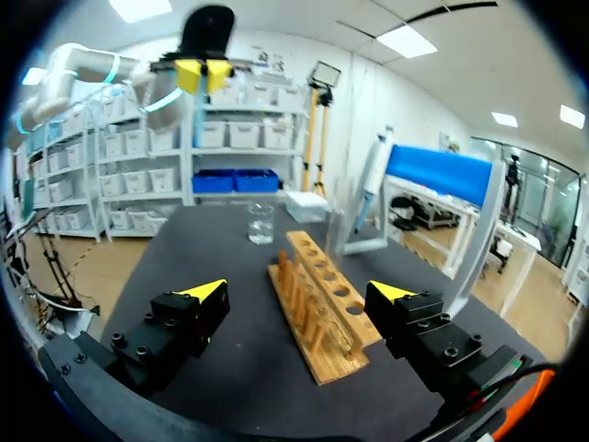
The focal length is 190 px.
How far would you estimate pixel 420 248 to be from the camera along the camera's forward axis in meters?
2.191

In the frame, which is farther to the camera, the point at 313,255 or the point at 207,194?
the point at 207,194

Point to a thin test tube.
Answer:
(198, 121)

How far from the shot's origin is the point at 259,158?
2294 millimetres

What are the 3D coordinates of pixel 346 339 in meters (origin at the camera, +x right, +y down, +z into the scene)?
(0.064, 0.165, 0.215)

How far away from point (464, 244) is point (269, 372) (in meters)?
1.875

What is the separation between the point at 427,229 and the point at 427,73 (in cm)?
270.8

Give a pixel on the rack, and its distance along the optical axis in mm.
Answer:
[322,308], 267 mm

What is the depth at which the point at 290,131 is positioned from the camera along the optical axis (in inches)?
67.72

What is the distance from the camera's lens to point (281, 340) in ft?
0.732

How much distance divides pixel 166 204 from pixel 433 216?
12.820ft

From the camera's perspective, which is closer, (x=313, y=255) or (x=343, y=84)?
(x=313, y=255)

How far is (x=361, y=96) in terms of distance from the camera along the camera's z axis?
2.396 meters

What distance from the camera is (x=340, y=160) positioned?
2.637 metres

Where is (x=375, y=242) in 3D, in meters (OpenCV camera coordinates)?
(0.209, 0.075, 0.494)

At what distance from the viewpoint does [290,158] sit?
238.4 centimetres

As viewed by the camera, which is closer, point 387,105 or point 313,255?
point 313,255

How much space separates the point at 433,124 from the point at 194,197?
442.6 cm

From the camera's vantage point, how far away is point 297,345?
0.217 m
